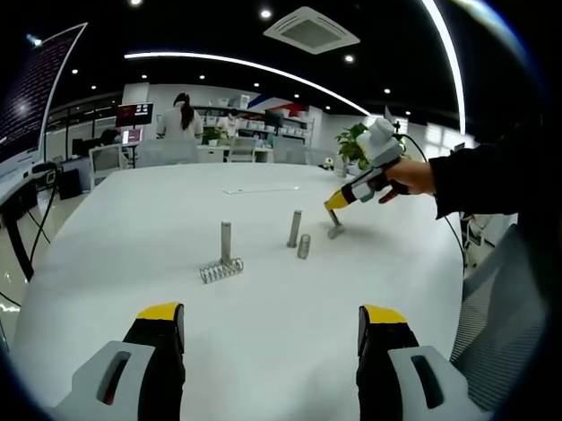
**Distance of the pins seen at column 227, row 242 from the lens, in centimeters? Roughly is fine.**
It's 21 centimeters away.

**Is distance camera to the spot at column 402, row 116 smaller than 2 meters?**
no

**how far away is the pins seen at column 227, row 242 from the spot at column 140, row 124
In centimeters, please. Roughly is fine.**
About 326 centimeters, straight-line.

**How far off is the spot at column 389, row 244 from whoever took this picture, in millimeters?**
It's roughly 338 millimeters from the lens.

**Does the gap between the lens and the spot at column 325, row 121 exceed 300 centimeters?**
yes

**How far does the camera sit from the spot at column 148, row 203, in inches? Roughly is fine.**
15 inches or so.

